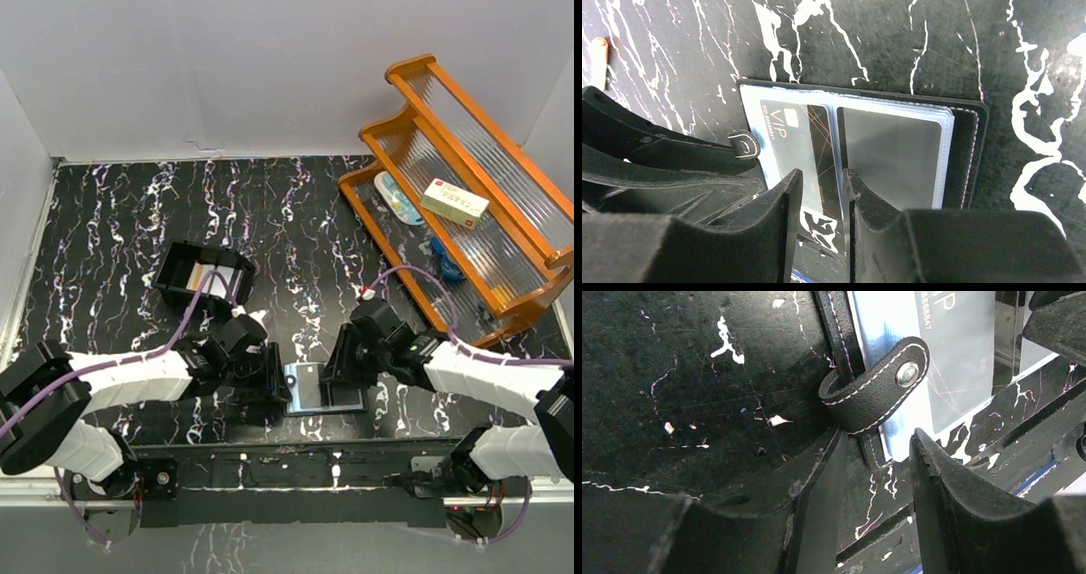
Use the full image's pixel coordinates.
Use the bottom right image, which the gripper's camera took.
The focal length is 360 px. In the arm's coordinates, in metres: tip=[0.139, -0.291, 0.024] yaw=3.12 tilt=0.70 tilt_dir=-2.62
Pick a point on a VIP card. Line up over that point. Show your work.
VIP card: pixel (936, 311)
Spot straight below the gripper: (875, 433)
Offset right in the image ≈ 0.026 m
Offset up in the image ≈ 0.049 m
Image right, in the arm's axes = (cos(yaw), sin(yaw)) = (cos(3.12), sin(3.12)) = (-1.000, 0.022)
Image up, in the arm's axes = (-sin(yaw), cos(yaw)) = (-0.022, -1.000)
Move = offset right × image right + offset up × image up = 0.026 × (-1.000, 0.022) + 0.049 × (-0.022, -1.000) = (-0.027, -0.048) m
New position = tip + move = (0.139, -0.291) + (-0.027, -0.048) = (0.112, -0.339) m
Distance to move = √((-0.027)² + (-0.048)²) = 0.055 m
Lined up already (within 0.02 m)? 0.055 ≥ 0.02, so no
